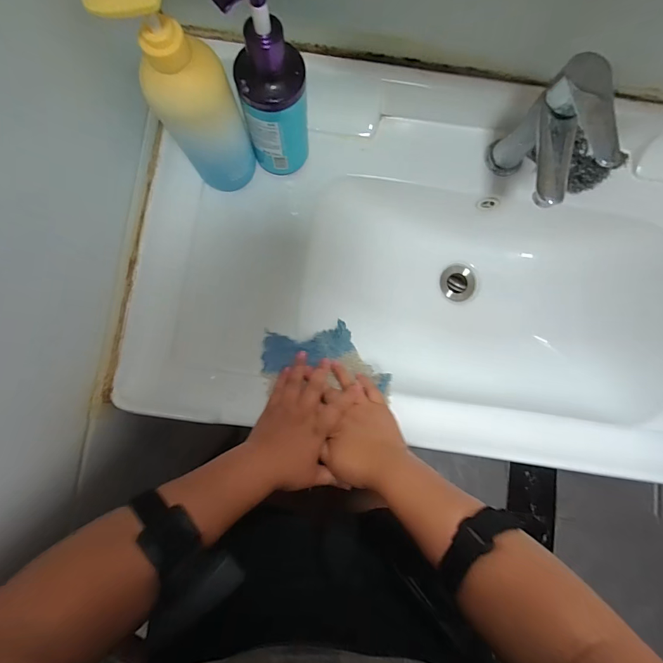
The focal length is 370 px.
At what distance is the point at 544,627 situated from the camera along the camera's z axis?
0.259 metres

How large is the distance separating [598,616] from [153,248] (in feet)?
1.717

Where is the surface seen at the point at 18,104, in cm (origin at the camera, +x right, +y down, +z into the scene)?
(-26.5, -19.2, 29.7)

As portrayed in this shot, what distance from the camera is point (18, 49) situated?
0.940 ft

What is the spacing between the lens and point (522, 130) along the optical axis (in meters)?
0.420

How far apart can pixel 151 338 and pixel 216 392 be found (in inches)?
3.99

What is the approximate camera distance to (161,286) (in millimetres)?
450

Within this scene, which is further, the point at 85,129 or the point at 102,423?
the point at 102,423

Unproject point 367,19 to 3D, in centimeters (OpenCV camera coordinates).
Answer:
(4.2, -36.8, 41.4)

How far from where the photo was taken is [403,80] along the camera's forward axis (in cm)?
45.9

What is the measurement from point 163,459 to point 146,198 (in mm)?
372

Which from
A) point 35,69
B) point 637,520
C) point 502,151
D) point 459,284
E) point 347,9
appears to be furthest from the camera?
point 637,520

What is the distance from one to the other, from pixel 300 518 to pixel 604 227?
1.827 feet

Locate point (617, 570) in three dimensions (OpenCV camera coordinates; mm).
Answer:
(940, 782, 1266)

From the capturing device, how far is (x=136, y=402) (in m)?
0.417

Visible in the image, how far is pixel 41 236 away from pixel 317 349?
31.1cm

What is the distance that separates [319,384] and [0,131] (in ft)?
1.222

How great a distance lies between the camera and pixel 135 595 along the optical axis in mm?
266

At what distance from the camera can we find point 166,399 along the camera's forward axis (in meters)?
0.429

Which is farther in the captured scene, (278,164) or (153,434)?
(153,434)

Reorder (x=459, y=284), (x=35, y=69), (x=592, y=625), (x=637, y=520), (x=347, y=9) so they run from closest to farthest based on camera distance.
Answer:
(x=592, y=625) → (x=35, y=69) → (x=347, y=9) → (x=459, y=284) → (x=637, y=520)

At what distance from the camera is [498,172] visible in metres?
0.494

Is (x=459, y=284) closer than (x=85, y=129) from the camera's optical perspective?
No
